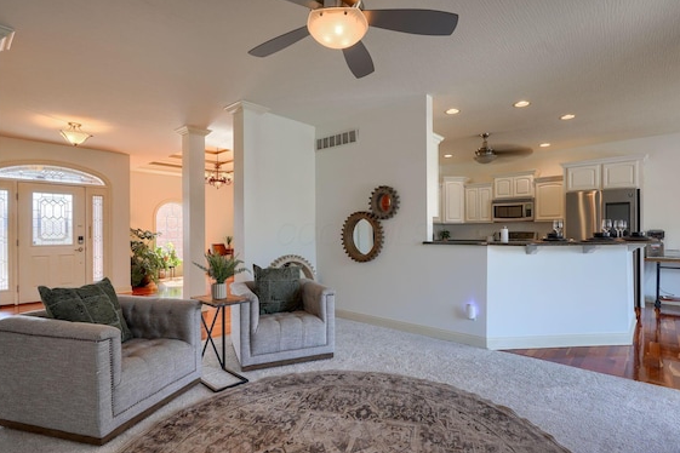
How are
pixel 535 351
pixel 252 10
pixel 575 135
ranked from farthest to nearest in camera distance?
pixel 575 135 → pixel 535 351 → pixel 252 10

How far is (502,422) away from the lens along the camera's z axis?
83.6 inches

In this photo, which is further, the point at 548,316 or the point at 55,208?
the point at 55,208

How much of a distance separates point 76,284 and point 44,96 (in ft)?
12.8

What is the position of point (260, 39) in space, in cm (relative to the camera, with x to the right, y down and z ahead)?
(-65, -154, 292)

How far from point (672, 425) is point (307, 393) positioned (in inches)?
93.4

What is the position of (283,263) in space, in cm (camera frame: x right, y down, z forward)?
(-77, 51, 478)

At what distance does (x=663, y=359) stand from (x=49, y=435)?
4.92 metres

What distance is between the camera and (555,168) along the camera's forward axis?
6576 millimetres

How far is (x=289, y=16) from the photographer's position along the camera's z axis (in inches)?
102

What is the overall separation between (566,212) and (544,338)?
3141mm

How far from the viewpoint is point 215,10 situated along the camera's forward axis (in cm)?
255

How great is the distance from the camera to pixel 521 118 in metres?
4.79

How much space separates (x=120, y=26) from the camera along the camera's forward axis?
9.05ft

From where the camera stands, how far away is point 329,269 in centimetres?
509

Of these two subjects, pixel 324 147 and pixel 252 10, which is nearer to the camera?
pixel 252 10

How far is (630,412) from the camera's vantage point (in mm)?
2240

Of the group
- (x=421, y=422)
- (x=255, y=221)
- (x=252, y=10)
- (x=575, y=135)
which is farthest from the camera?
(x=575, y=135)

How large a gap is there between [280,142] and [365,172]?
124 cm

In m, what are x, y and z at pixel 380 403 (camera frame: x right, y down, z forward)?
(0.28, 1.24, 2.39)

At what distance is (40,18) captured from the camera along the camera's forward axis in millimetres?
2682

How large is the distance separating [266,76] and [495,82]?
2.41 m

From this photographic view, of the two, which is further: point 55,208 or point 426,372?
point 55,208
